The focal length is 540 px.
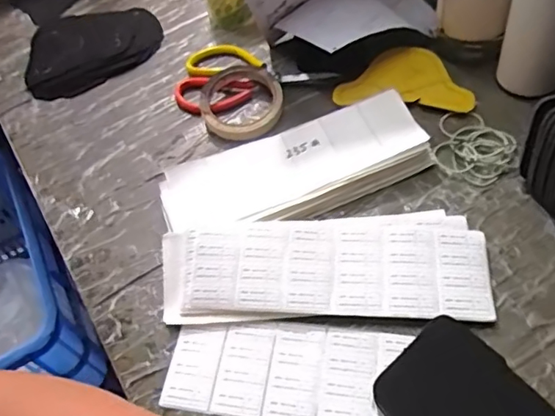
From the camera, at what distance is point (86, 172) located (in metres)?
0.61

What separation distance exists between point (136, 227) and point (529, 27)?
0.44 metres

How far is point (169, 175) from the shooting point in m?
0.56

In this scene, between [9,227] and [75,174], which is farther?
[9,227]

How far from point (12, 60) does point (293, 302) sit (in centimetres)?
54.4

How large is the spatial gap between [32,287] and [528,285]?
2.842 ft

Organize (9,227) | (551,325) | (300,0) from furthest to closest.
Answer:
(9,227), (300,0), (551,325)

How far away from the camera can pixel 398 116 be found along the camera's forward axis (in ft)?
1.80

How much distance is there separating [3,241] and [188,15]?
60.5 centimetres

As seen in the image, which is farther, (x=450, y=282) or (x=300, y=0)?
(x=300, y=0)

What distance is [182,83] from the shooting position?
662 mm

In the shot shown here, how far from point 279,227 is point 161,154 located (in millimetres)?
186

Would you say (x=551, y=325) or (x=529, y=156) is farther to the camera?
(x=529, y=156)

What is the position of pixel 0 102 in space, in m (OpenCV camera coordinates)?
(-0.358, -0.137, 0.693)

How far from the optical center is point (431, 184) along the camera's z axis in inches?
21.04

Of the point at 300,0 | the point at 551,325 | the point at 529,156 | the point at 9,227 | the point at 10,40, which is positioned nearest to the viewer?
the point at 551,325

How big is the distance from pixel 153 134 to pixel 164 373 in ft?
0.95

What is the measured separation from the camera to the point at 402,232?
485mm

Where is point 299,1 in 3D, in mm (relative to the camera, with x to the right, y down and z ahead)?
(27, -246, 642)

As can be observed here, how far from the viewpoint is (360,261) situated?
47.7 cm

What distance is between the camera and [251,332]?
0.47 metres

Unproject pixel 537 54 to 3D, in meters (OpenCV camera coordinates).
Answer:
(0.265, -0.156, 0.557)

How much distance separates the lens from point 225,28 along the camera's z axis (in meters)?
0.72
